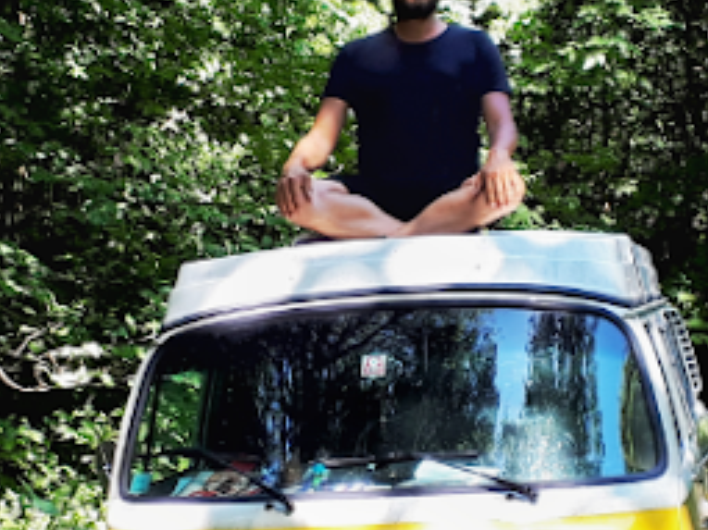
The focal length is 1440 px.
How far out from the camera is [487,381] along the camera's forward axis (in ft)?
12.3

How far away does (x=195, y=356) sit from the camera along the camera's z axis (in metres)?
4.06

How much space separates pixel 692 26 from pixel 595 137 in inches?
34.0

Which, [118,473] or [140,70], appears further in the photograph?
[140,70]

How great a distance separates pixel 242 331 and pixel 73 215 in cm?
454

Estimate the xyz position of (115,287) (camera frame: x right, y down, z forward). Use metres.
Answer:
(-1.35, 0.13, 8.23)

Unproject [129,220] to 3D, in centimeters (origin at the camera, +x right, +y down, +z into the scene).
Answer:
(-129, -25, 836)

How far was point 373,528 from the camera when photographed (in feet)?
11.3

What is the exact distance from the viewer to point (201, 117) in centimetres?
829

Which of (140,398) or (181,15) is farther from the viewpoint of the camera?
(181,15)

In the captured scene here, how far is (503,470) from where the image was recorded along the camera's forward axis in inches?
141

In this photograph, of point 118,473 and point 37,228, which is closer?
point 118,473

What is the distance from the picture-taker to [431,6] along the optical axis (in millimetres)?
4977

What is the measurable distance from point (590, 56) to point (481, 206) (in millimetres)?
4524

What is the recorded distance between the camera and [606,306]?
3.90m

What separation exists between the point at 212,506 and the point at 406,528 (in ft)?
1.71

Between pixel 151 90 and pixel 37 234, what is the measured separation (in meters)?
1.06

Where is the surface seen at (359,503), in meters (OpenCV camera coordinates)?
(0.01, 0.59, 3.52)

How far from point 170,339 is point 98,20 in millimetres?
4534

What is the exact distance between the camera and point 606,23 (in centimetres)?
871

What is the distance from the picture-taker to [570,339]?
3.82 metres
